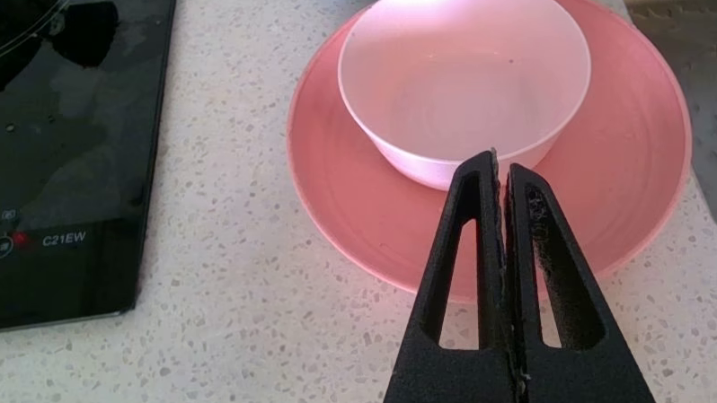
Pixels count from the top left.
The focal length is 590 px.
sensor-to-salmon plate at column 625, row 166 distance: 25.5 centimeters
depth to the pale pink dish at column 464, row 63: 30.2 centimeters
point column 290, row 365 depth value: 25.3 centimeters
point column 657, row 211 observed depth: 23.7 centimeters
